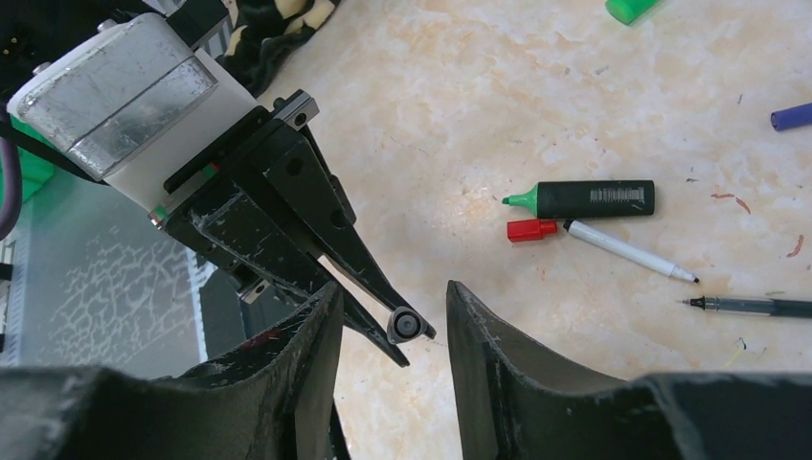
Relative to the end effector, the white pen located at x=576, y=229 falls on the right.
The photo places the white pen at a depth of 28.2 centimeters.
